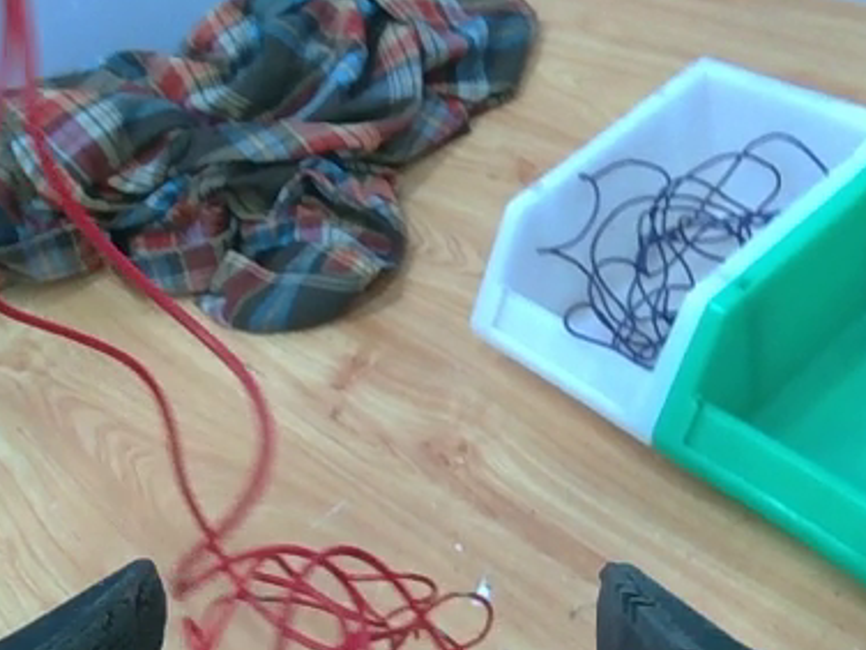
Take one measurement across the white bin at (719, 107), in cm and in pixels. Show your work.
Actual size ≈ 18.6 cm
Opposite edges: (539, 372), (776, 81)
Apparent size = √((776 − 539)² + (372 − 81)²) = 375 px
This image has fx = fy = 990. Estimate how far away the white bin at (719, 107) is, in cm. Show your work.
Distance = focal length × actual size / apparent size = 990 × 18.6 / 375 = 49.1 cm
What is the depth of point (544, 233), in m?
0.484
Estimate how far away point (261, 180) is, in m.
0.594
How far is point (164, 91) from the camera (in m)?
0.654
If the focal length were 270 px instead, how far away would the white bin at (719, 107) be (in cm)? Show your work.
Distance = focal length × actual size / apparent size = 270 × 18.6 / 375 = 13.4 cm
